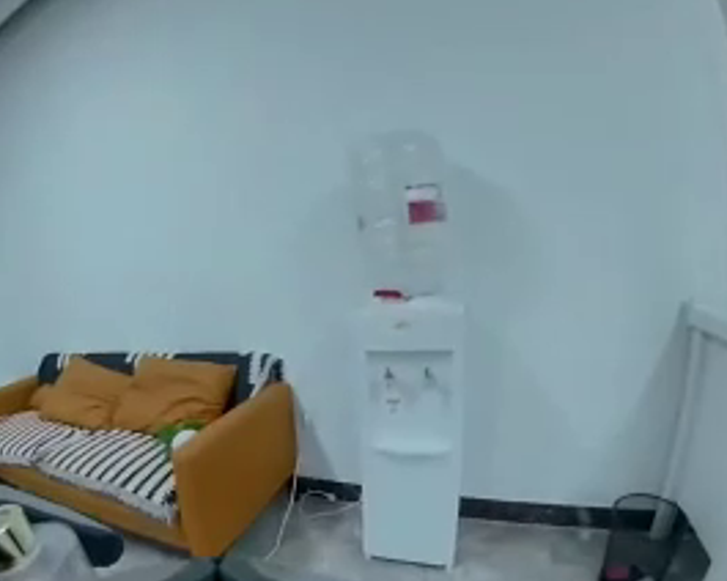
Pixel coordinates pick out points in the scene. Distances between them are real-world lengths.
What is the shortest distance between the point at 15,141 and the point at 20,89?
335 millimetres

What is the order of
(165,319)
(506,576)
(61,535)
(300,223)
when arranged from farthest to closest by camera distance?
(165,319) → (300,223) → (506,576) → (61,535)

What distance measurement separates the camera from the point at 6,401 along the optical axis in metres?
1.741

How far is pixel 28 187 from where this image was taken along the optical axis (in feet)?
6.417

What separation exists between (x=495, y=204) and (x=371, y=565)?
1.314 meters

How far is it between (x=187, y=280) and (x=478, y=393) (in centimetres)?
130.6

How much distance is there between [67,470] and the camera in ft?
4.000

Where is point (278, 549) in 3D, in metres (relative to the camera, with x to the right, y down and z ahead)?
(-0.272, 0.990, 1.382)

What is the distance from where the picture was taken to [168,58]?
1.659m

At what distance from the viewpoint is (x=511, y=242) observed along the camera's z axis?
4.808 feet

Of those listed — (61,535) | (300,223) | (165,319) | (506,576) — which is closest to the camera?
(61,535)

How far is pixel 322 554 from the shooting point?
1368 millimetres

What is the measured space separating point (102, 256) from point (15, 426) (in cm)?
106.8

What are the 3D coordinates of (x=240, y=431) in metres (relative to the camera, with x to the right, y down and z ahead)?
(-0.405, 0.484, 1.317)

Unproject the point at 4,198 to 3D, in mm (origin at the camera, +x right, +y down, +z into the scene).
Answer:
(-2243, -712, 2019)

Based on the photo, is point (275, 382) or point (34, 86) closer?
point (275, 382)

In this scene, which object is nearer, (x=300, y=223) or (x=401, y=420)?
(x=401, y=420)

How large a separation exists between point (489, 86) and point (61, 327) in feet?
8.069

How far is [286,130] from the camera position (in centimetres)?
159.0

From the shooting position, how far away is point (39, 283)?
2.029m

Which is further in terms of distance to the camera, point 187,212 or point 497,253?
point 187,212

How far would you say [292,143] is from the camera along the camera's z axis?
5.225 ft

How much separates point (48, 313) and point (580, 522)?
2953mm
